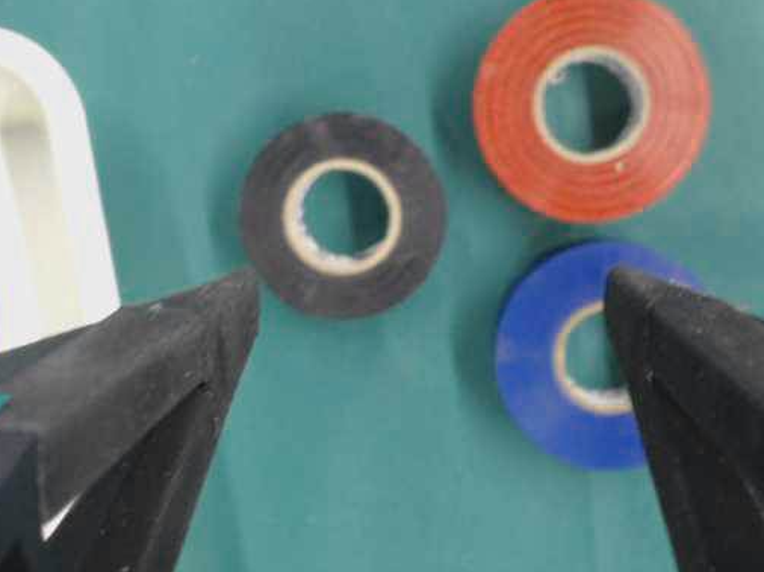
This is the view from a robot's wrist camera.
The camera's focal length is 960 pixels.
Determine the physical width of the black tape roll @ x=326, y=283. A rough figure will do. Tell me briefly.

About 7 centimeters, judging by the image.

